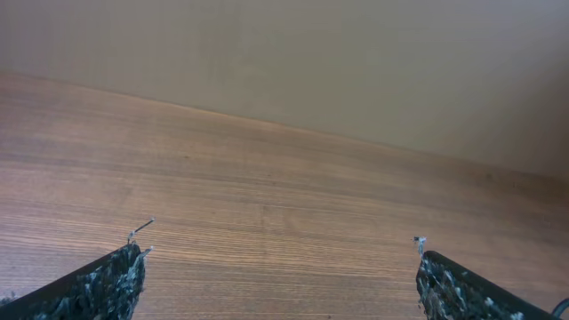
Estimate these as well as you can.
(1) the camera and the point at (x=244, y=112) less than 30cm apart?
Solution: no
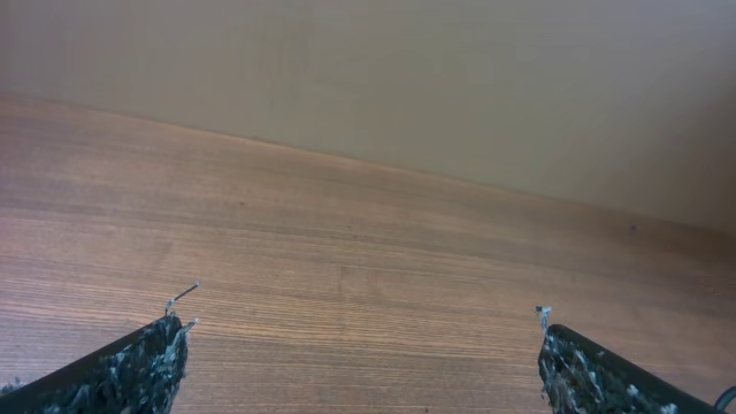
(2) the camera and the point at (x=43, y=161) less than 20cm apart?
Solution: no
